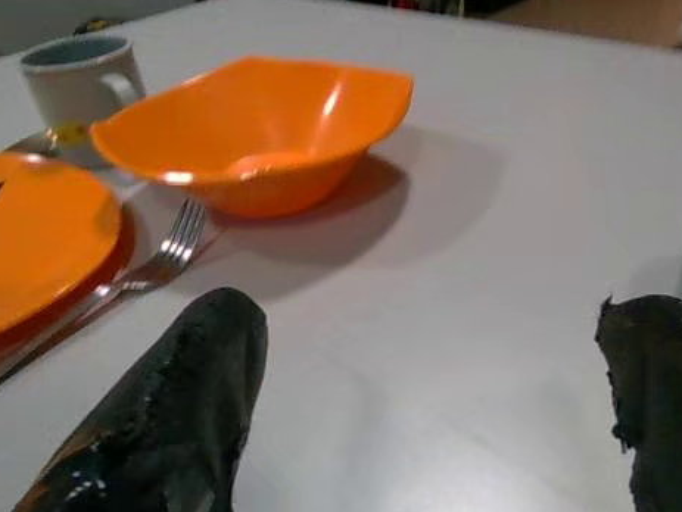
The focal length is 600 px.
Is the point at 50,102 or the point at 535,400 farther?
the point at 50,102

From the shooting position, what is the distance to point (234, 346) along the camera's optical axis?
85 millimetres

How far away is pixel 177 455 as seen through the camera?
0.220ft

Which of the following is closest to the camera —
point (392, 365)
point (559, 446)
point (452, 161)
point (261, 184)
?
point (559, 446)

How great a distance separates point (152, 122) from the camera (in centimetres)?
41.3

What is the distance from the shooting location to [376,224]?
14.16 inches

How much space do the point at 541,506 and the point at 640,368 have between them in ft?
0.46

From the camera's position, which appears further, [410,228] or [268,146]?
[268,146]

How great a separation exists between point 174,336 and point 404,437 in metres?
0.17

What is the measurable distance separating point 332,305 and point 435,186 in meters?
0.13

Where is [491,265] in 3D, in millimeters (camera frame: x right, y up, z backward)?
(80, -5, -313)

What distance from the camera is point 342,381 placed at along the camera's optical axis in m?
0.26

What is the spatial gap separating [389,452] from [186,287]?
156mm

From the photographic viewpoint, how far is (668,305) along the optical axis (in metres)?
0.08

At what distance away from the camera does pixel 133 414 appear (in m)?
0.07

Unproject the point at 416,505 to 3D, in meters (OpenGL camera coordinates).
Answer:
(0.027, -0.089, -0.208)

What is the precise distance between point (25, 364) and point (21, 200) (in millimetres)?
169

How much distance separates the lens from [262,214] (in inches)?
14.39

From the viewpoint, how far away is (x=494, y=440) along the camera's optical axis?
22.5 cm

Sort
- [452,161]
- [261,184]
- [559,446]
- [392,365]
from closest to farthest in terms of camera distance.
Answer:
[559,446]
[392,365]
[261,184]
[452,161]

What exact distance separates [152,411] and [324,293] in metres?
0.24

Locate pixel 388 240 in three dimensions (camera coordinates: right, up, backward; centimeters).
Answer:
(2.8, 0.9, -34.4)

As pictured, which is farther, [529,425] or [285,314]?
[285,314]
